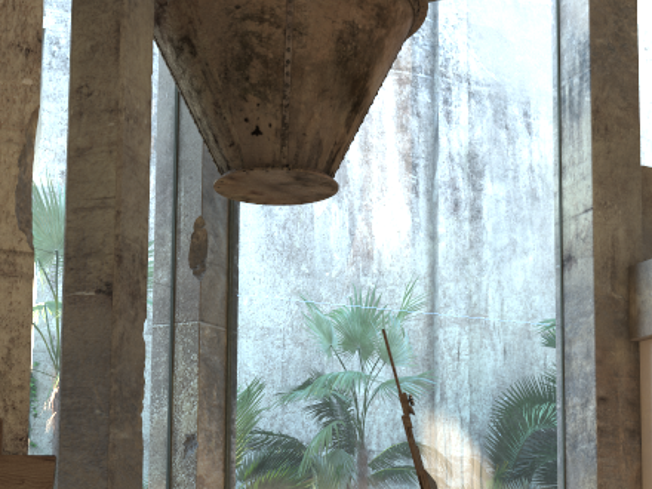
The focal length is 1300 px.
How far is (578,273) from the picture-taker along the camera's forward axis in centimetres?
1250

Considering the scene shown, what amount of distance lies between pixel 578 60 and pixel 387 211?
41529 mm

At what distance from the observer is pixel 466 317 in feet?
178

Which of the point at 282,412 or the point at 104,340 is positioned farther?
the point at 282,412

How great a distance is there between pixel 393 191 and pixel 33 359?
1729 cm

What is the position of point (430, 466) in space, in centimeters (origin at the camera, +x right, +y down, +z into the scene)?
(436, 921, 5360)

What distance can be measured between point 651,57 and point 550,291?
12.1 m

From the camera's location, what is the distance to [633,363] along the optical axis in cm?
1225

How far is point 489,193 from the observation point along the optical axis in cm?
5696

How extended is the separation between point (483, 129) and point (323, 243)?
921 cm

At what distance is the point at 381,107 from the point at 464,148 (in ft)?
13.0

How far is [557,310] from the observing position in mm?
47449

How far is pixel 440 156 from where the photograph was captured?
5605 centimetres

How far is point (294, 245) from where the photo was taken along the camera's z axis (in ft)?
169

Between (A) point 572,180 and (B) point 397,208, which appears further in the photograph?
(B) point 397,208

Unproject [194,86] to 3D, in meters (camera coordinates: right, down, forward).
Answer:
(-0.84, -1.00, 8.53)

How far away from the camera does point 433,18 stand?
5732 centimetres

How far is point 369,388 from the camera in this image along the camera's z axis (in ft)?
161

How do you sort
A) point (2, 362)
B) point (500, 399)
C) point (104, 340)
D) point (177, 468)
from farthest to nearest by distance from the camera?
point (500, 399), point (177, 468), point (104, 340), point (2, 362)

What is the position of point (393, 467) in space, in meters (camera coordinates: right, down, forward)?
(2.68, 8.84, 51.11)

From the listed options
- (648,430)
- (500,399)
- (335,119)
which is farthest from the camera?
(500,399)

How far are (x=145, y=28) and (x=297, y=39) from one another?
149cm

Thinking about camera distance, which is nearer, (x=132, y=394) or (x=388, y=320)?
(x=132, y=394)
